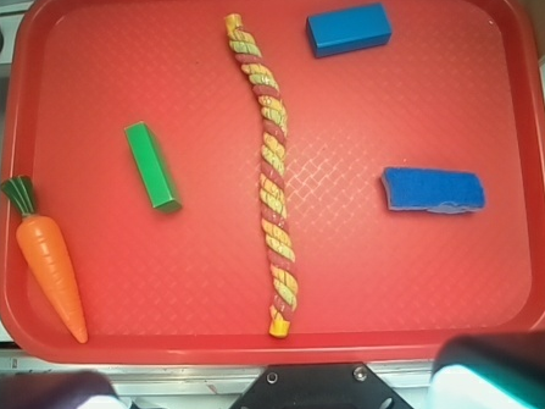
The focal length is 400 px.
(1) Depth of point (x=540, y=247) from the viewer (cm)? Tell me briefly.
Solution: Point (x=540, y=247) sits 28.0 cm from the camera.
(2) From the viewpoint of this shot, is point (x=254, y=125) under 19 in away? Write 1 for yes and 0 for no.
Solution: 1
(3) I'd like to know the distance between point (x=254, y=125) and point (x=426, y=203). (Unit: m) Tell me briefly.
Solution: Going straight from point (x=254, y=125) to point (x=426, y=203) covers 0.136 m.
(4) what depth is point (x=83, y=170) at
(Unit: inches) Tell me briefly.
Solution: The range from the camera to point (x=83, y=170) is 11.7 in.
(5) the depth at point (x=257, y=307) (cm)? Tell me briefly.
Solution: The z-distance from the camera to point (x=257, y=307) is 27.9 cm.
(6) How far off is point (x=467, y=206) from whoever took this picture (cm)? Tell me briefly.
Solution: Point (x=467, y=206) lies at roughly 28.0 cm from the camera.
